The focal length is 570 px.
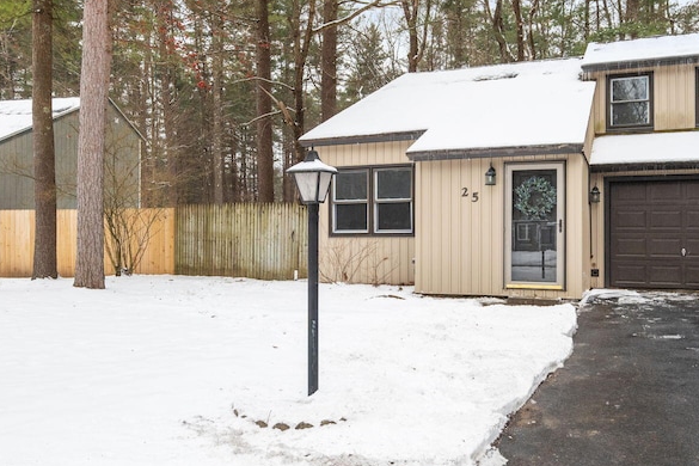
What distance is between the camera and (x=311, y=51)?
1874cm

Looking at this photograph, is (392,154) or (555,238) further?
(392,154)

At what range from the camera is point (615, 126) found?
1131 cm

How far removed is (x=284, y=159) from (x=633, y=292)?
49.4 ft

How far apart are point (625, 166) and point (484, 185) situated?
279 centimetres

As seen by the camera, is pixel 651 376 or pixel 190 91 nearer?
pixel 651 376

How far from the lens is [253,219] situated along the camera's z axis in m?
13.2

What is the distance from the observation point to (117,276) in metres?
13.0

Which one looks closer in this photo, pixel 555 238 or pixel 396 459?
pixel 396 459

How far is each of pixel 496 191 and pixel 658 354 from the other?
4542 millimetres

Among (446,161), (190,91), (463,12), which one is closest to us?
(446,161)

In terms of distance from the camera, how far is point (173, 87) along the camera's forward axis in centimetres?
2199

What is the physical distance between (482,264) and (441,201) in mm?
1320

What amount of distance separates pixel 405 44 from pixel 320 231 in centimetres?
1049

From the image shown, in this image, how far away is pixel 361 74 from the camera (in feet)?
65.7

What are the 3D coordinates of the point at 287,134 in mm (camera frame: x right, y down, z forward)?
(-2017, -3326, 19953)

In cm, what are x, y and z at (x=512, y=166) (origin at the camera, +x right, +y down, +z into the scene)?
(273, -109, 931)

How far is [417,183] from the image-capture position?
396 inches

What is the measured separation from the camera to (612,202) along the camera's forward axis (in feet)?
34.3

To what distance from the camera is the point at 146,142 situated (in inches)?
770

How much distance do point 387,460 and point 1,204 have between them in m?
16.5

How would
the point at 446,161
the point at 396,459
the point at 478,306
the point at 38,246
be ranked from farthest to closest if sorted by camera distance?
the point at 38,246 > the point at 446,161 > the point at 478,306 > the point at 396,459

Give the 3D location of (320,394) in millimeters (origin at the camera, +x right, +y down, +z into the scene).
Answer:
(-180, 1106, 3866)
